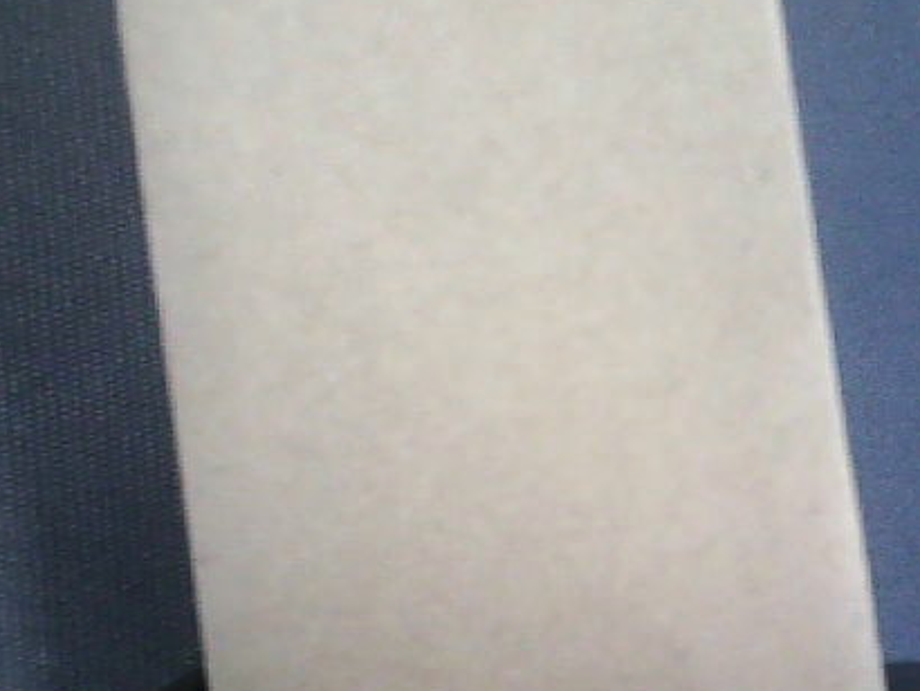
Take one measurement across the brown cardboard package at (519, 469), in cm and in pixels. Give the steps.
True span ≈ 4.8 cm
Edge pixels: (190, 514), (840, 426)
Apparent span = √((840 − 190)² + (514 − 426)²) = 656 px
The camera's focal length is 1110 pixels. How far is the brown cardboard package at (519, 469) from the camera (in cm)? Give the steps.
Depth = focal length × true span ÷ apparent span = 1110 × 4.8 ÷ 656 = 8.1 cm
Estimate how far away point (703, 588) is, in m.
0.08
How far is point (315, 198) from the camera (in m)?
0.08
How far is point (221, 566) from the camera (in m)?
0.08
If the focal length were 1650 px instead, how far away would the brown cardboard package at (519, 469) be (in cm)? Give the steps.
Depth = focal length × true span ÷ apparent span = 1650 × 4.8 ÷ 656 = 12.1 cm
